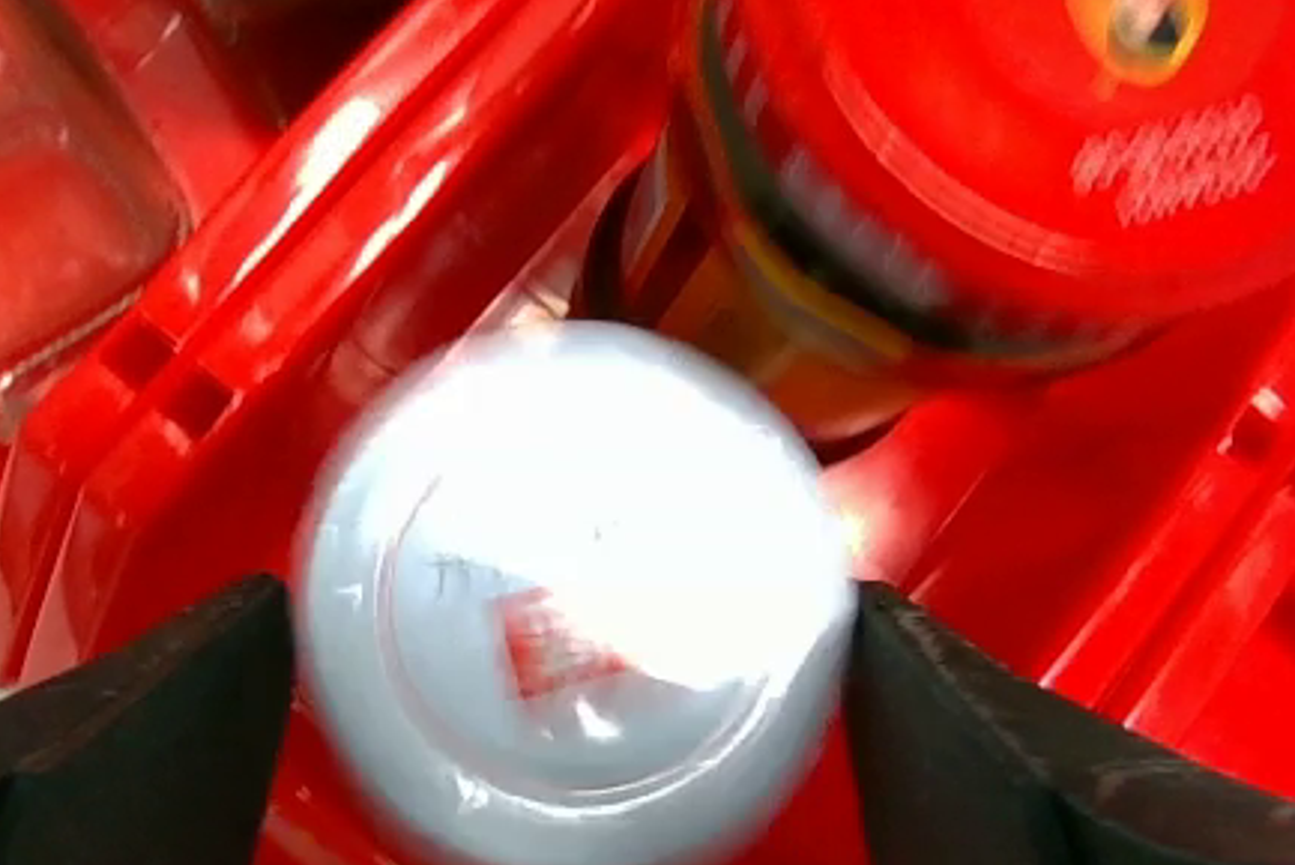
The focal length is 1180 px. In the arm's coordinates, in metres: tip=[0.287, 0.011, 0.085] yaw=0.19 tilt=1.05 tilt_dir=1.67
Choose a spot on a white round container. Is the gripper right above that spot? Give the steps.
White round container: at (575, 612)
Where the gripper would land: (560, 604)
Gap right in the picture ≈ -0.001 m
Gap up in the picture ≈ -0.002 m
Picture right, in the arm's axes = (cos(yaw), sin(yaw)) = (cos(0.19), sin(0.19)) = (0.982, 0.189)
Picture up, in the arm's axes = (-sin(yaw), cos(yaw)) = (-0.189, 0.982)
Move = gap right × picture right + gap up × picture up = -0.001 × (0.982, 0.189) + (-0.002) × (-0.189, 0.982) = (-0.001, -0.002) m
Target = tip + move = (0.287, 0.011) + (-0.001, -0.002) = (0.286, 0.009) m
Length of the move = √((-0.001)² + (-0.002)²) = 0.002 m
Lined up (within 0.02 m)? 0.002 < 0.02, so yes
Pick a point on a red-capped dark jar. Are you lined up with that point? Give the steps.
Red-capped dark jar: at (1060, 13)
Where the gripper would land: (560, 604)
Gap right in the picture ≈ 0.036 m
Gap up in the picture ≈ 0.047 m
Picture right, in the arm's axes = (cos(yaw), sin(yaw)) = (cos(0.19), sin(0.19)) = (0.982, 0.189)
Picture up, in the arm's axes = (-sin(yaw), cos(yaw)) = (-0.189, 0.982)
Move = gap right × picture right + gap up × picture up = 0.036 × (0.982, 0.189) + 0.047 × (-0.189, 0.982) = (0.026, 0.053) m
Target = tip + move = (0.287, 0.011) + (0.026, 0.053) = (0.313, 0.064) m
Length of the move = √(0.026² + 0.053²) = 0.059 m
Lined up (within 0.02 m)? 0.059 ≥ 0.02, so no
